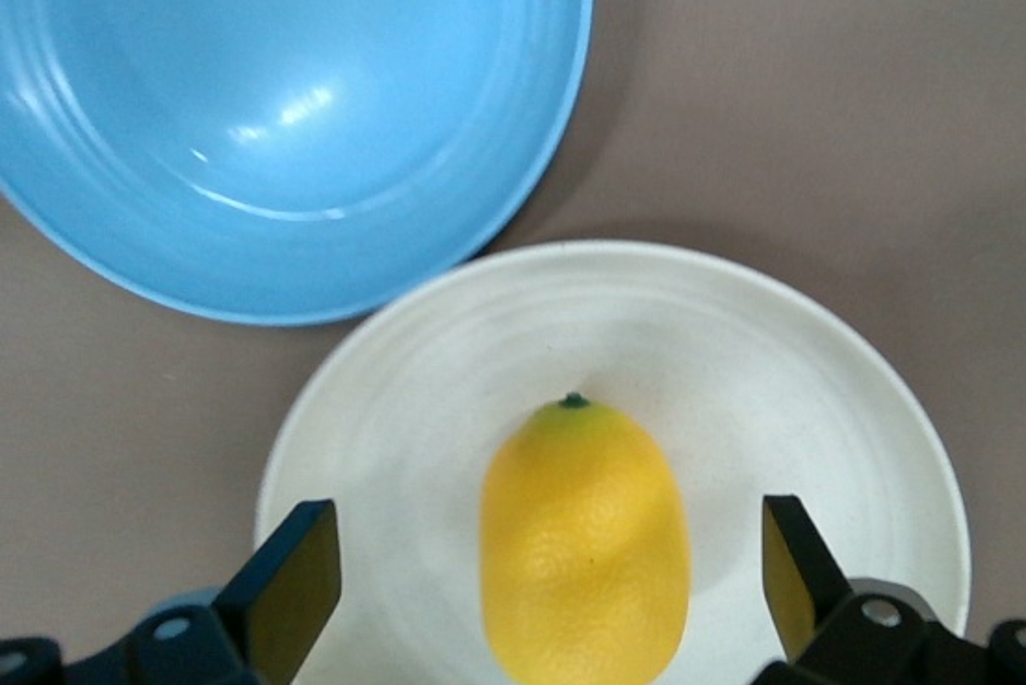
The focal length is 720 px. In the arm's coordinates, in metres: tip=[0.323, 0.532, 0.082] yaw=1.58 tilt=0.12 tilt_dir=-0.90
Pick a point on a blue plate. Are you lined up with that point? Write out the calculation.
Blue plate: pixel (294, 23)
Spot straight below the gripper: (574, 422)
Error right in the picture ≈ -0.091 m
Error up in the picture ≈ 0.118 m
Picture right, in the arm's axes = (cos(yaw), sin(yaw)) = (cos(1.58), sin(1.58)) = (-0.009, 1.000)
Picture up, in the arm's axes = (-sin(yaw), cos(yaw)) = (-1.000, -0.009)
Move = error right × picture right + error up × picture up = -0.091 × (-0.009, 1.000) + 0.118 × (-1.000, -0.009) = (-0.117, -0.092) m
Goal = tip + move = (0.323, 0.532) + (-0.117, -0.092) = (0.206, 0.440) m
Length of the move = √((-0.117)² + (-0.092)²) = 0.149 m
Lined up (within 0.02 m)? 0.149 ≥ 0.02, so no
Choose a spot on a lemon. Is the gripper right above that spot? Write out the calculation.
Lemon: pixel (583, 531)
Spot straight below the gripper: (574, 422)
Error right in the picture ≈ 0.005 m
Error up in the picture ≈ -0.022 m
Picture right, in the arm's axes = (cos(yaw), sin(yaw)) = (cos(1.58), sin(1.58)) = (-0.009, 1.000)
Picture up, in the arm's axes = (-sin(yaw), cos(yaw)) = (-1.000, -0.009)
Move = error right × picture right + error up × picture up = 0.005 × (-0.009, 1.000) + (-0.022) × (-1.000, -0.009) = (0.022, 0.005) m
Goal = tip + move = (0.323, 0.532) + (0.022, 0.005) = (0.345, 0.537) m
Length of the move = √(0.022² + 0.005²) = 0.023 m
Lined up (within 0.02 m)? 0.023 ≥ 0.02, so no
